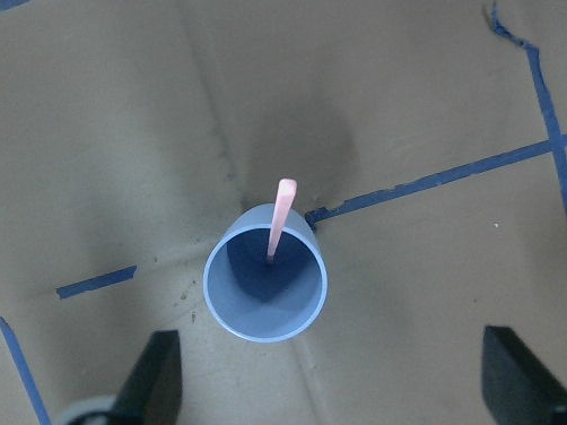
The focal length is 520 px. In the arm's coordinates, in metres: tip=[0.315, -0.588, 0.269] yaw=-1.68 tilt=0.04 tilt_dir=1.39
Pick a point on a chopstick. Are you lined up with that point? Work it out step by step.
Chopstick: at (281, 210)
Going straight down, the gripper lands at: (320, 195)
Error right in the picture ~ -0.025 m
Error up in the picture ~ 0.008 m (measured parallel to the ground, though from here the point appears below the landing spot)
Picture right, in the arm's axes = (cos(yaw), sin(yaw)) = (cos(-1.68), sin(-1.68)) = (-0.109, -0.994)
Picture up, in the arm's axes = (-sin(yaw), cos(yaw)) = (0.994, -0.109)
Move = error right * picture right + error up * picture up = -0.025 * (-0.109, -0.994) + 0.008 * (0.994, -0.109) = (0.011, 0.024) m
Target = tip + move = (0.315, -0.588) + (0.011, 0.024) = (0.326, -0.564) m
Length of the move = sqrt(0.011**2 + 0.024**2) = 0.026 m
Lined up (within 0.02 m)? 0.026 >= 0.02, so no
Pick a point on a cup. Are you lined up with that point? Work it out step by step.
Cup: at (263, 286)
Going straight down, the gripper lands at: (320, 195)
Error right in the picture ~ -0.044 m
Error up in the picture ~ -0.064 m
Picture right, in the arm's axes = (cos(yaw), sin(yaw)) = (cos(-1.68), sin(-1.68)) = (-0.109, -0.994)
Picture up, in the arm's axes = (-sin(yaw), cos(yaw)) = (0.994, -0.109)
Move = error right * picture right + error up * picture up = -0.044 * (-0.109, -0.994) + (-0.064) * (0.994, -0.109) = (-0.059, 0.051) m
Target = tip + move = (0.315, -0.588) + (-0.059, 0.051) = (0.256, -0.537) m
Length of the move = sqrt((-0.059)**2 + 0.051**2) = 0.078 m
Lined up (within 0.02 m)? 0.078 >= 0.02, so no
